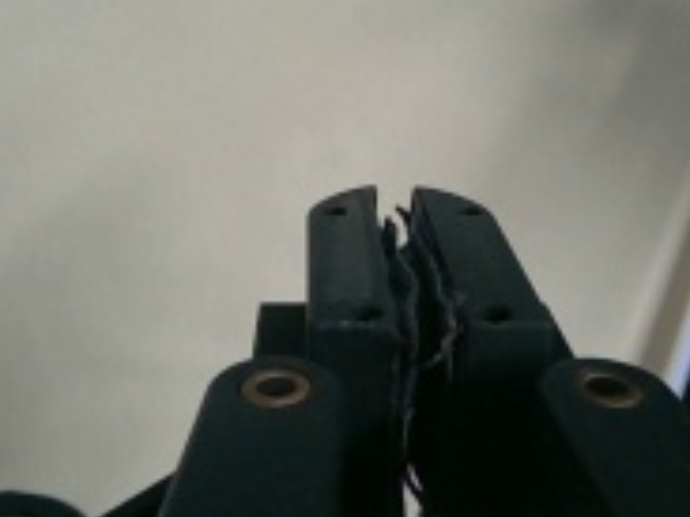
which nearer the point at (x=254, y=220) or the point at (x=337, y=481): The point at (x=337, y=481)
which farther the point at (x=424, y=130) or the point at (x=593, y=477): The point at (x=424, y=130)
the point at (x=575, y=118) depth (from camera): 30.2 cm
d(the point at (x=424, y=130), the point at (x=337, y=481)): 21.9 cm
